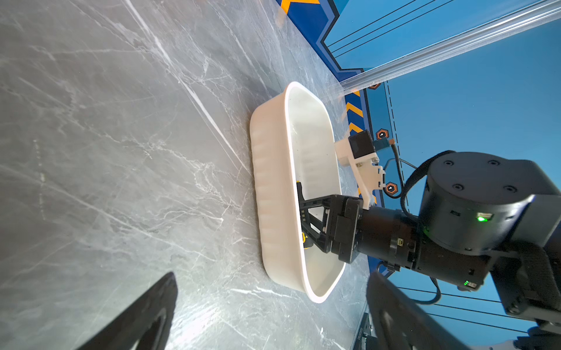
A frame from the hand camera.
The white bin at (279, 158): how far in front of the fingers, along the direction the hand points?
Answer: 139 millimeters along the approach axis.
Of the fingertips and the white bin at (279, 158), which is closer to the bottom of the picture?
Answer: The fingertips are nearer the bottom of the picture than the white bin at (279, 158).
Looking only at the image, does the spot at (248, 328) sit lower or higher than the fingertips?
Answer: In the image, the spot at (248, 328) appears lower than the fingertips.
